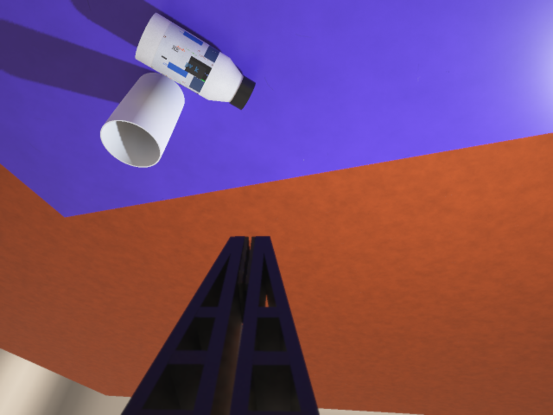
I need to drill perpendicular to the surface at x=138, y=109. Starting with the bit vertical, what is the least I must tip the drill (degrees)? Roughly 89°.
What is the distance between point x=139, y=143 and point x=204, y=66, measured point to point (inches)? Roughly 4.6 inches.
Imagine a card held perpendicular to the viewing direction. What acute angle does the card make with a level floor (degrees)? Roughly 50°.
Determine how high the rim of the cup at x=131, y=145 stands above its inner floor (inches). Roughly 3.0 inches.
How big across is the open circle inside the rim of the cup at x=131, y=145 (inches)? Roughly 2.2 inches.
